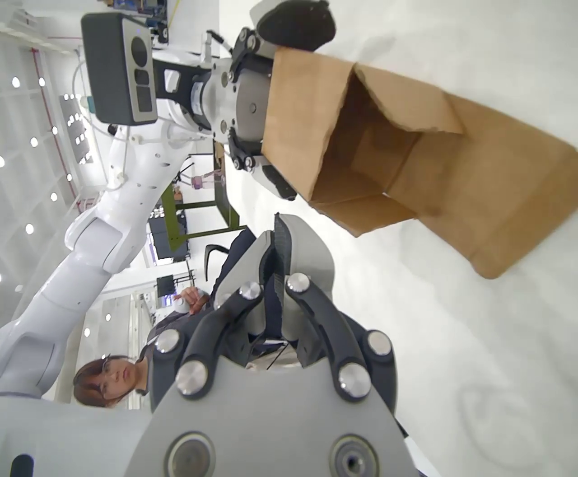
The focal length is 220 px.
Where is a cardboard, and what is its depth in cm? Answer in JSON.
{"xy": [376, 148], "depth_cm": 17.7}
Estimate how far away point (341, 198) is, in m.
0.16
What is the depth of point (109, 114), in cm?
14.1
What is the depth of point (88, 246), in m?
0.36
